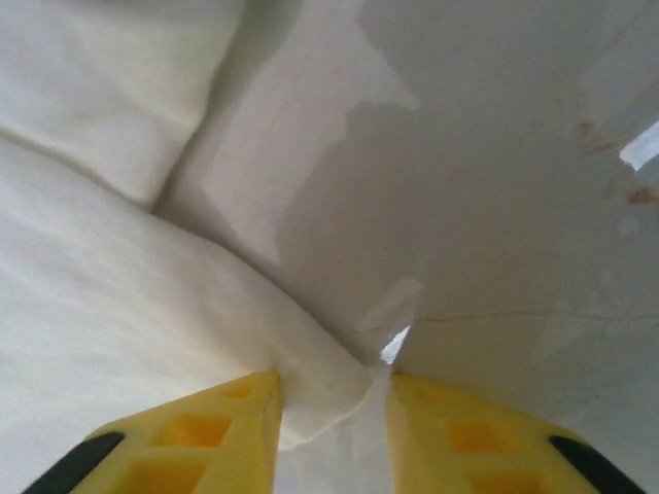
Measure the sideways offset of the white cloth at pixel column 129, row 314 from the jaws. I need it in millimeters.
Left 49 mm

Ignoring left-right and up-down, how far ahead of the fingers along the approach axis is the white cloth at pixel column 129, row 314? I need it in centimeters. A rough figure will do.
About 1 cm

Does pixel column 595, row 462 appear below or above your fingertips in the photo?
Below

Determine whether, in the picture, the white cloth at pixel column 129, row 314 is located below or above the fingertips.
Above

